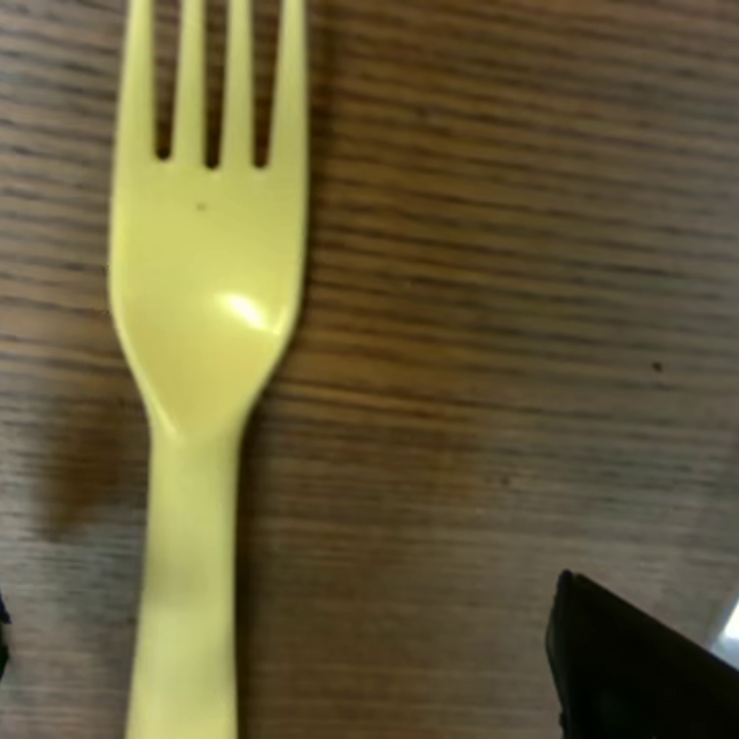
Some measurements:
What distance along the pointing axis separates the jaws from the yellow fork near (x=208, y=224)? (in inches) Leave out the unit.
0.6

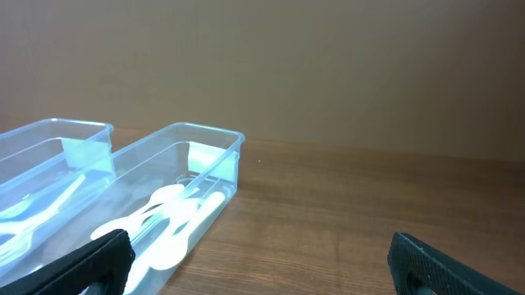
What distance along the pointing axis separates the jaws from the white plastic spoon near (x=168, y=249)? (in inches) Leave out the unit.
5.6

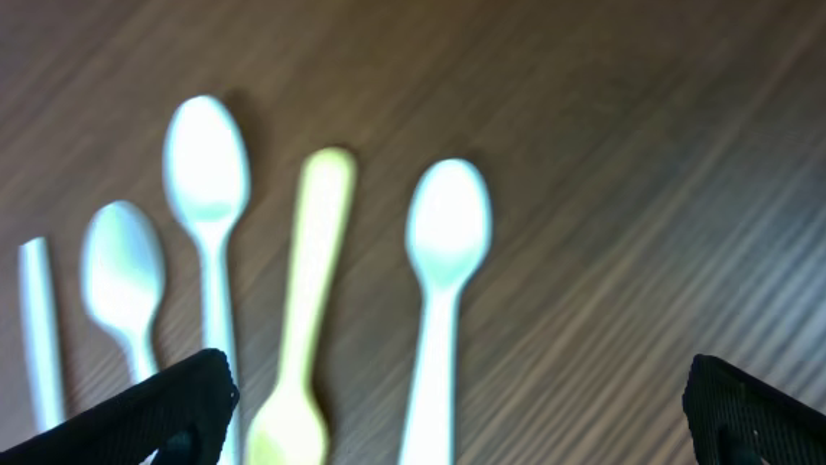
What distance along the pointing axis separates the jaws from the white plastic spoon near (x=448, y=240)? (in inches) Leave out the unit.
4.2

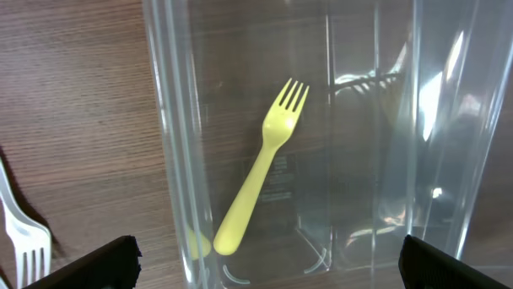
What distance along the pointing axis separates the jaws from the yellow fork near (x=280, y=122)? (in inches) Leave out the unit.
6.0

